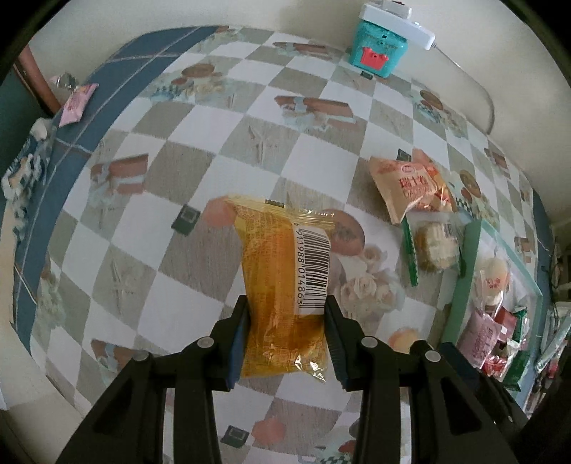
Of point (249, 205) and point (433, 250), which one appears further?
point (433, 250)

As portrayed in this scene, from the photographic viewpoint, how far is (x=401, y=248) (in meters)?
0.193

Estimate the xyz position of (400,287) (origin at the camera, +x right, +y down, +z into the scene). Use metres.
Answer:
(0.109, 0.040, 0.185)

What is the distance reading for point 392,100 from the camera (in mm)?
244

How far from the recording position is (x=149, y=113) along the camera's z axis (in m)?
0.201

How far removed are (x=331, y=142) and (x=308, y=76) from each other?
0.129 m

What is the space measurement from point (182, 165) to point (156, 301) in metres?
0.131

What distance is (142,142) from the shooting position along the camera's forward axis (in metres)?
0.192

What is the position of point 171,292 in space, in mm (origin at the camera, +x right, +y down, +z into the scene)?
(-95, 39, 164)

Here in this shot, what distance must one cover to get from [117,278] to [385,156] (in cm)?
30.6

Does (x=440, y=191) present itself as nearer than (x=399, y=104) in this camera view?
Yes

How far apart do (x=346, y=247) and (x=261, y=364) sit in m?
0.125

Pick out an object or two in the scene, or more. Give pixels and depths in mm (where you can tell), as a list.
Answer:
- yellow snack packet (282,286): 99 mm
- small pink packet (77,104)

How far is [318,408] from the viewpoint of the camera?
15.4 centimetres

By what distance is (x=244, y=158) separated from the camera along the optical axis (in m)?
0.197

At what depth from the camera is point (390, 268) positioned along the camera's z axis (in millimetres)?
188

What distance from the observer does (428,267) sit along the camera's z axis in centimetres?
18.0
